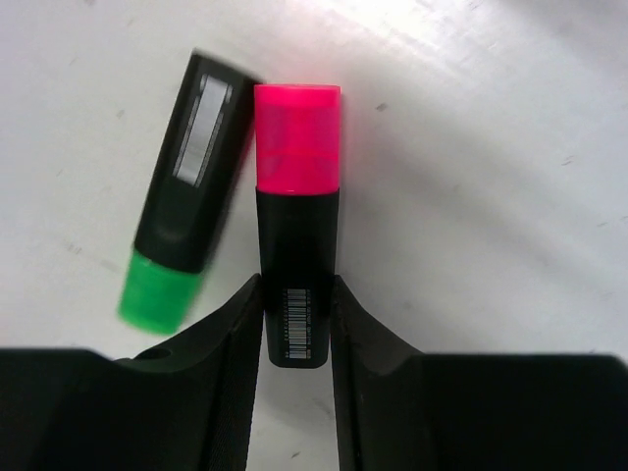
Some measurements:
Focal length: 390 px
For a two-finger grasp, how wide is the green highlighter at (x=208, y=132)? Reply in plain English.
Something like 3 cm.
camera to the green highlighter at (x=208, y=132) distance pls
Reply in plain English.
Estimated at 12 cm.
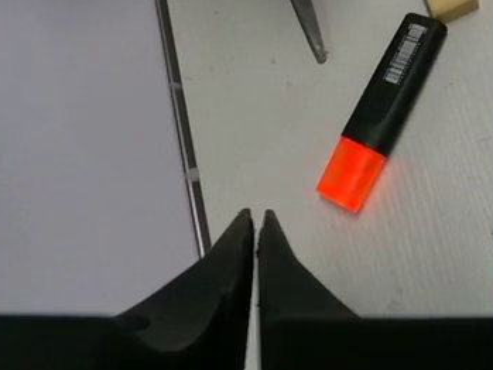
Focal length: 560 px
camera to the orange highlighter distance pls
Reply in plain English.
Estimated at 28 cm.
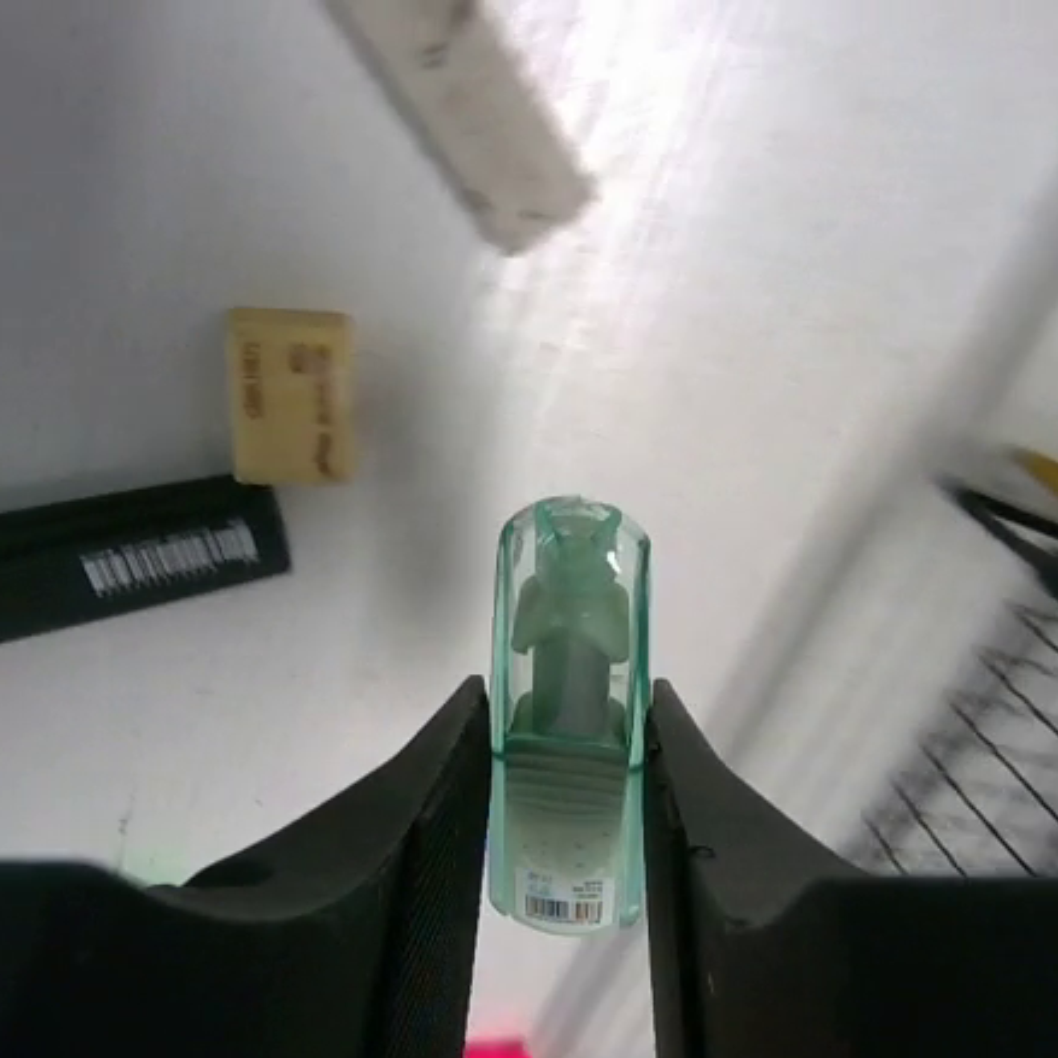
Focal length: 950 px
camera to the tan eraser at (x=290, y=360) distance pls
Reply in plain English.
Estimated at 18 cm.
